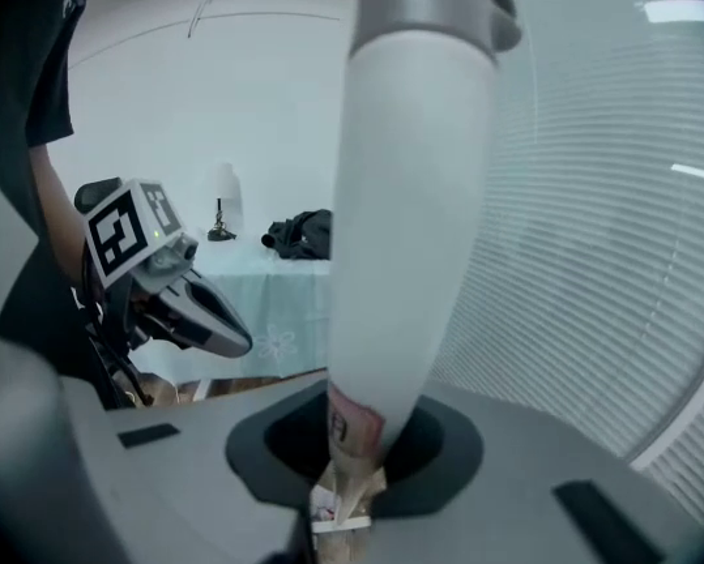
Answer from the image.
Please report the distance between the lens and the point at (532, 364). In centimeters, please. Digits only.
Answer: 39.0
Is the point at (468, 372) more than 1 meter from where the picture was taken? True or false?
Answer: False
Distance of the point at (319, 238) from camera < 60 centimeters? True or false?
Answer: False
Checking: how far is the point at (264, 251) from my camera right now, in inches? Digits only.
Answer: 29.6
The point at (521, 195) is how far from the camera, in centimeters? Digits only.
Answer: 40.2
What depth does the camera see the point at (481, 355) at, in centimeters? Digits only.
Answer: 56.2
